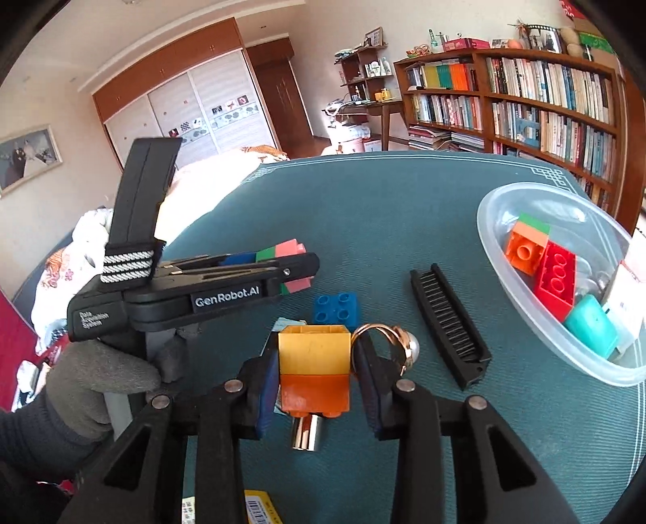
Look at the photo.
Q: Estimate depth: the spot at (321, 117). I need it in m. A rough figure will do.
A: Depth: 3.73 metres.
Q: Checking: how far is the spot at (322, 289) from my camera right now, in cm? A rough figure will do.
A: Maybe 22 centimetres.
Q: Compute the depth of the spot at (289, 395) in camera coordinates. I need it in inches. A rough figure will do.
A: It's 4 inches away.
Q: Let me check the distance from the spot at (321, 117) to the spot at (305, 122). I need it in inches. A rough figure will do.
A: About 27 inches apart.
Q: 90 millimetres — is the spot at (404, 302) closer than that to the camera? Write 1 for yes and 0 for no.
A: 0
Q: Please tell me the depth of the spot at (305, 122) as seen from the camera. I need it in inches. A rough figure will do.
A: Roughly 168 inches from the viewpoint.
